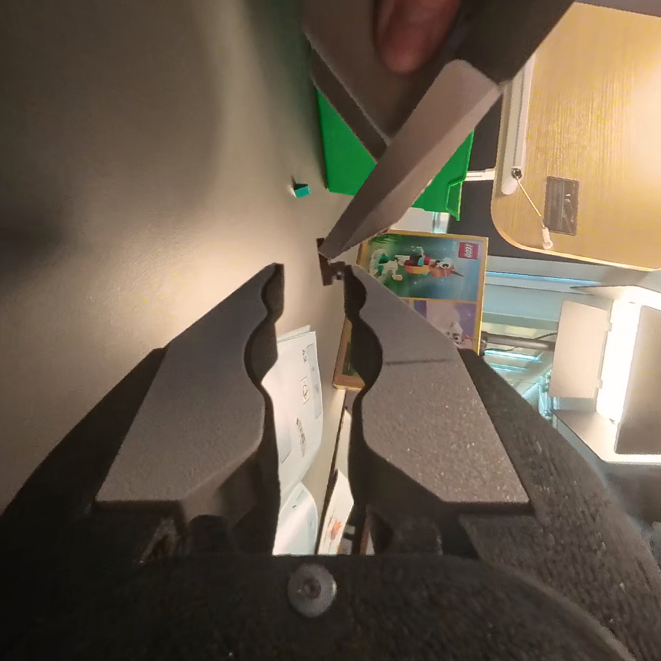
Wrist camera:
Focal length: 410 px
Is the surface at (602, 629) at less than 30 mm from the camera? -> No
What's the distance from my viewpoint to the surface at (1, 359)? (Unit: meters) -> 0.091 m
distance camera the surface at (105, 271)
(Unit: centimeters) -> 11.7 cm
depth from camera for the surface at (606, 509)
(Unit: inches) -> 2.6 in
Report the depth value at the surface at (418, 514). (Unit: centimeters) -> 6.9 cm
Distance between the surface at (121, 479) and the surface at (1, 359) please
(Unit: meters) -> 0.051 m
